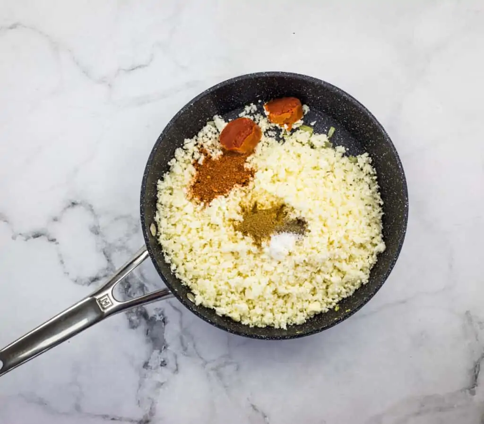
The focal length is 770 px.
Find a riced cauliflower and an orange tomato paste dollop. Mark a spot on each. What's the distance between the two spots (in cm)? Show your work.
Riced cauliflower: at (254, 265), depth ≈ 76.7 cm
Orange tomato paste dollop: at (240, 135), depth ≈ 78.6 cm
Difference in the image plane ≈ 13.2 cm
Depth difference = 78.6 − 76.7 = 1.9 cm
Straight-line distance = √(difference in the image plane² + depth difference²) = √(13.2² + 1.9²) = 13.3 cm
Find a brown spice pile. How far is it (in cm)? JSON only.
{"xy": [268, 223], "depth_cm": 76.8}
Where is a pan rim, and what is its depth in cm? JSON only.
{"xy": [337, 92], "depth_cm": 78.6}
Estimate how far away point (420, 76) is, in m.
0.862
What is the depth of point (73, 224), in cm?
85.7
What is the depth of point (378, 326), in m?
0.844
